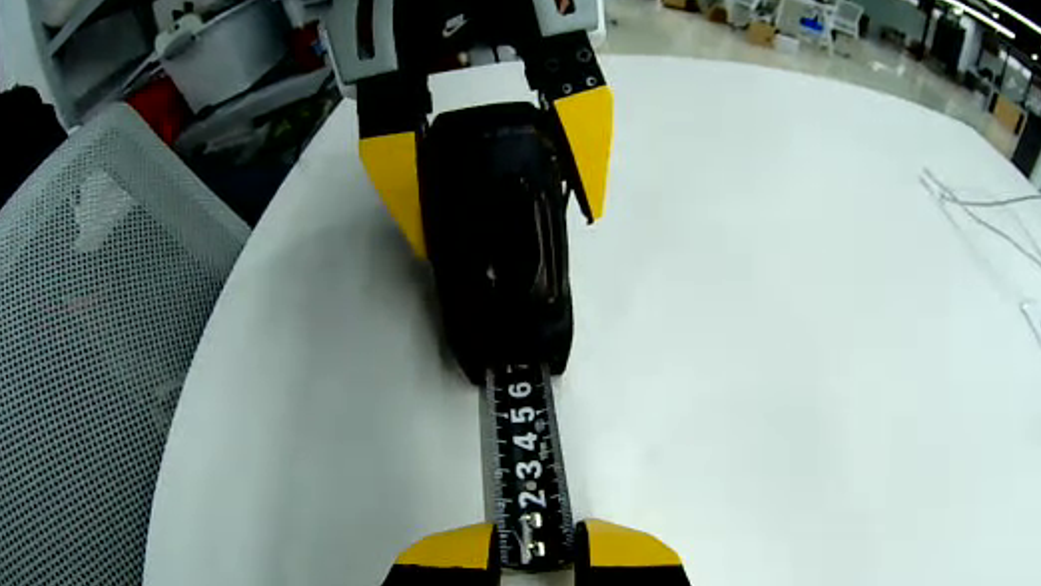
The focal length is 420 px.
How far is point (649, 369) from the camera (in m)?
0.157
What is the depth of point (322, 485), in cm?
13.4
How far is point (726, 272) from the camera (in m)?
0.186
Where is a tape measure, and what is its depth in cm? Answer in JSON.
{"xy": [519, 413], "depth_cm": 13.7}
